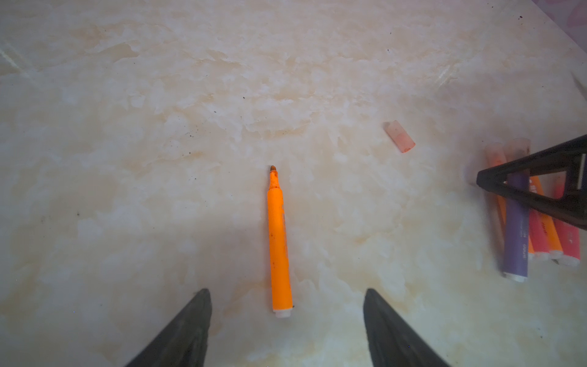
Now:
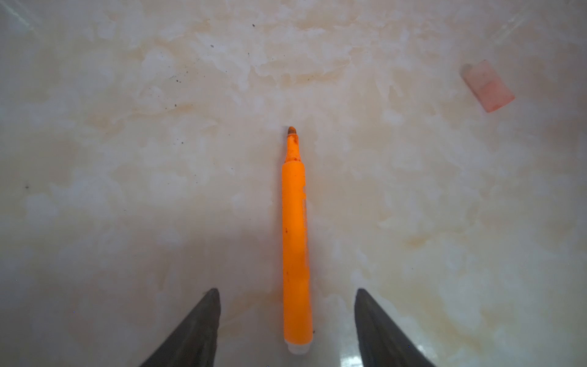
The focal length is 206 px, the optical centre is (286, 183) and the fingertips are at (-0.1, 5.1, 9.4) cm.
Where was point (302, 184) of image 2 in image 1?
[281, 204]
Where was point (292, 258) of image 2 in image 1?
[276, 253]
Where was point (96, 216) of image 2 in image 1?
[131, 233]
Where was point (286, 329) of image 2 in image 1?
[274, 301]
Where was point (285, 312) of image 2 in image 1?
[273, 290]
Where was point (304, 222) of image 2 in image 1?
[284, 230]
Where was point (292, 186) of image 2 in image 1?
[274, 205]
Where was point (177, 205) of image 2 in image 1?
[193, 222]
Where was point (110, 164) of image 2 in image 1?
[142, 195]
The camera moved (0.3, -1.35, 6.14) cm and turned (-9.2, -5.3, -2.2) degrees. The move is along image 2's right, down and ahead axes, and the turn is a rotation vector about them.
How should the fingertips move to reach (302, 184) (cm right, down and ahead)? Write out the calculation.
Same point in image 1: (281, 204)
Lens distortion: small, but non-square pixels can throw off triangulation
Depth ~ 12.7 cm
Right of the camera = (x - centre x) * depth / focal length = (302 - 286) * 12.7 / 206 = 1.0 cm
Down from the camera = (y - centre y) * depth / focal length = (184 - 183) * 12.7 / 206 = 0.1 cm
From the fingertips = (right, down, depth) - fingertips = (1.0, 0.1, 12.7) - (-0.1, 5.1, 9.4) = (1.1, -5.0, 3.3) cm
Would the fingertips close on that exact spot? no
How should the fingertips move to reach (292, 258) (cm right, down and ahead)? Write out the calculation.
Same point in image 1: (276, 253)
Lens distortion: small
With the camera's turn undone = (276, 253) rotated by (9.2, 5.3, 2.2) degrees = (293, 218)
Disparity in y = 218 - 258 = -40 px
Pixels from centre = 218 - 183 = 35 px
Depth = (focal length * move down - pixels from centre * move ahead) / disparity = (206 * (-1.35) - 35 * 6.14) / (-40) = (-278.1 - 214.9) / (-40) = -493 / (-40) = 12.3 cm
Right of the camera ~ 0.4 cm
Down from the camera ~ 4.2 cm
From the fingertips = (right, down, depth) - fingertips = (0.4, 4.2, 12.3) - (-0.1, 5.1, 9.4) = (0.5, -0.9, 2.9) cm
Would the fingertips close on that exact spot? no
